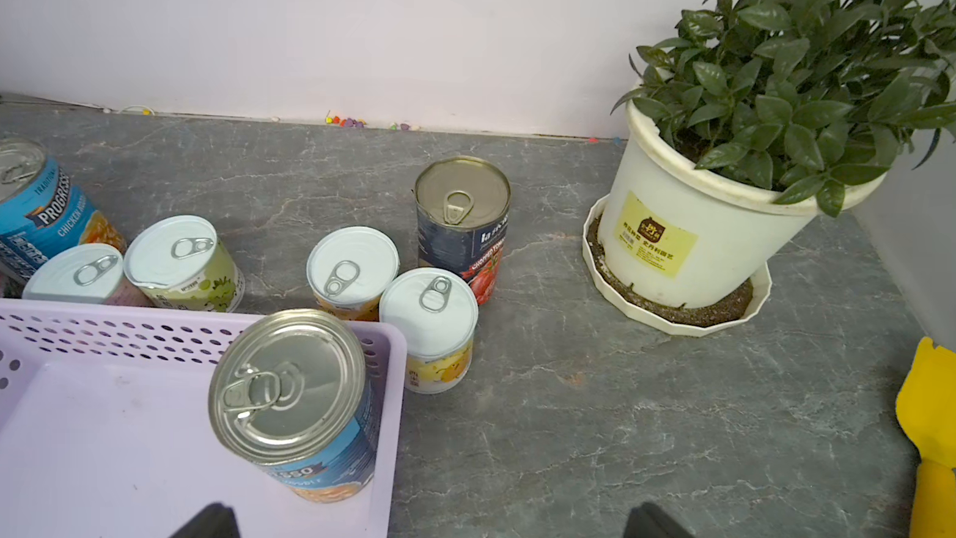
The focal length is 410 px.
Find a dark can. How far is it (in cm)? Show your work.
Pixel: (462, 187)
Edge pixels: (451, 271), (467, 156)
Apparent size = √((467 - 451)² + (271 - 156)²) = 116 px
True size ≈ 8.9 cm
Depth = focal length × true size / apparent size = 410 × 8.9 / 116 = 31.5 cm
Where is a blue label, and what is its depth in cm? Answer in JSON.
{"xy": [332, 475], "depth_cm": 24.1}
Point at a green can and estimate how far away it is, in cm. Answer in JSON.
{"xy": [181, 266], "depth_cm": 33.9}
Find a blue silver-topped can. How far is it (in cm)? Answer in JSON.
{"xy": [291, 396], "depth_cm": 22.3}
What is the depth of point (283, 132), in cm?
53.1
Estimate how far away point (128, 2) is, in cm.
46.8
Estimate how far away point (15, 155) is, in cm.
34.4
